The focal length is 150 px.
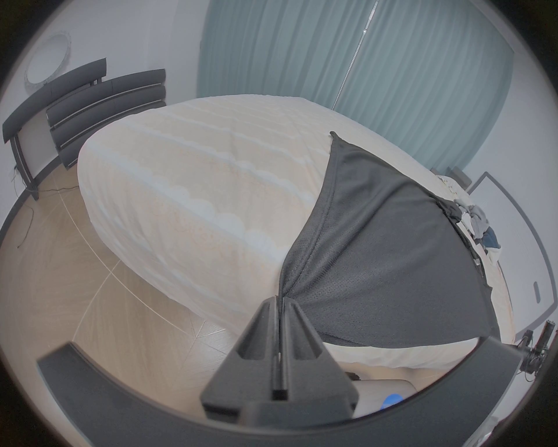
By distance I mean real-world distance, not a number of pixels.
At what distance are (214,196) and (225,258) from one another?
2.22 inches

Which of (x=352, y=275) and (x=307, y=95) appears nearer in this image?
(x=352, y=275)

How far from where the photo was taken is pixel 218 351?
344mm

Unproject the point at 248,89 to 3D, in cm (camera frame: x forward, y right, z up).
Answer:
(128.5, -32.4, 145.1)

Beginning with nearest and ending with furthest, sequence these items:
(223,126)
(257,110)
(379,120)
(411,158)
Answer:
(223,126) < (257,110) < (411,158) < (379,120)

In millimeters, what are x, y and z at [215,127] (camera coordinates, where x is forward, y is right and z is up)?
(219, -105, 162)

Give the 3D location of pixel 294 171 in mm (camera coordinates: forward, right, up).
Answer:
(187, 21, 66)

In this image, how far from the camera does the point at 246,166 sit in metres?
0.166

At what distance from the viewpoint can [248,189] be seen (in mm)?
144

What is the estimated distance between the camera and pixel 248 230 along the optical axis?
0.388 ft

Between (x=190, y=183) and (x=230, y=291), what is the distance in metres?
0.105

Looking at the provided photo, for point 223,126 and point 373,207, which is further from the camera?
point 223,126

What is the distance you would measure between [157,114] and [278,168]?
0.976ft

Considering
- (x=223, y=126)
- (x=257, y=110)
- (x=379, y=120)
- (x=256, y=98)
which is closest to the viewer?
(x=223, y=126)

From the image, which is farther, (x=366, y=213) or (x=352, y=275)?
(x=366, y=213)

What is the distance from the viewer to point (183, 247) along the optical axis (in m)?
0.110

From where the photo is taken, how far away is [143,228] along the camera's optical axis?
111 millimetres

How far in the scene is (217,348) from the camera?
0.350m

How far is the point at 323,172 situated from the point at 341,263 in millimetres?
140

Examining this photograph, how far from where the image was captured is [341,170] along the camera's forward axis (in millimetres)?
223

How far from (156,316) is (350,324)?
0.545 meters

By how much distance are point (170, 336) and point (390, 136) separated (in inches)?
81.06

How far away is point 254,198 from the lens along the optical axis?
13.8 cm
